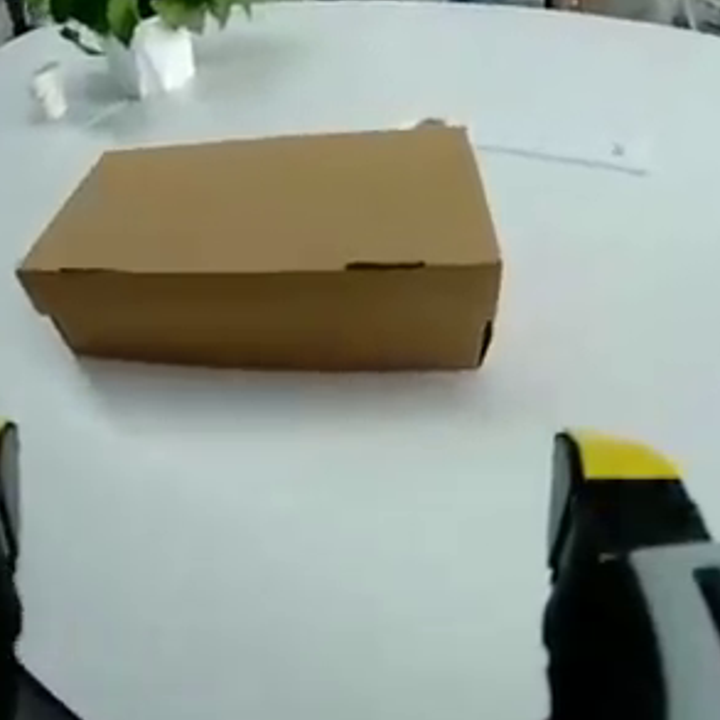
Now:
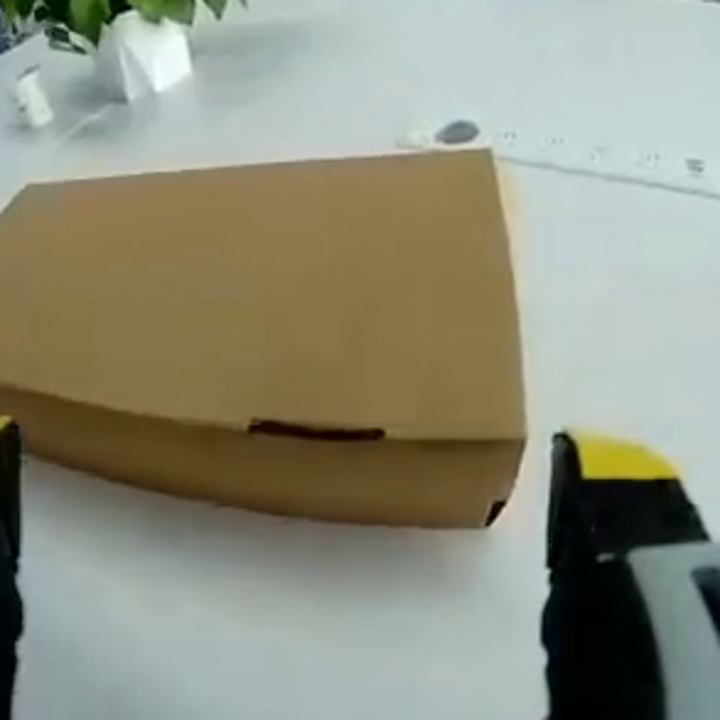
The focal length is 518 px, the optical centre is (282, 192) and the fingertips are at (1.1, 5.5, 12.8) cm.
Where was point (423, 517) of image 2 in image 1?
[423, 354]
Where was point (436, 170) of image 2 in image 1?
[422, 139]
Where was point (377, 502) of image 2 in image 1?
[383, 341]
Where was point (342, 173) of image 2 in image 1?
[351, 141]
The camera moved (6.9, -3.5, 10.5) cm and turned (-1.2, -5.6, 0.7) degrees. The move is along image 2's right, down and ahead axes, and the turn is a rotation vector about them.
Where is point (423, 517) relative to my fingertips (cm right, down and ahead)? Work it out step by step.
In image 1: (423, 354)
Lens distortion: too large to triangulate
Depth by eye ≈ 16.8 cm
Right of the camera ≈ 5.5 cm
Down from the camera ≈ 12.7 cm
From the fingertips = (right, down, depth) - fingertips = (5.5, 12.7, 16.8) - (1.1, 5.5, 12.8) = (4.4, 7.2, 4.0) cm
Would closing now pinch that exact spot? no
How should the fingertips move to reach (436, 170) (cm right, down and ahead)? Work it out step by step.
In image 1: (422, 139)
Lens distortion: small
With the camera's turn undone = (422, 139) rotated by (1.2, 5.6, -0.7) degrees = (478, 124)
Disparity in y = 124 - 170 = -46 px
Pixels from centre = 124 - 192 = -68 px
Depth = (focal length × move down - pixels from centre × move ahead) / disparity = (518 × (-3.5) - (-68) × 10.5) / (-46) = (-1813 - (-714)) / (-46) = -1099 / (-46) = 23.9 cm
Right of the camera ≈ 7.3 cm
Down from the camera ≈ -1.0 cm
From the fingertips = (right, down, depth) - fingertips = (7.3, -1.0, 23.9) - (1.1, 5.5, 12.8) = (6.2, -6.5, 11.1) cm
Would closing now pinch that exact spot? no
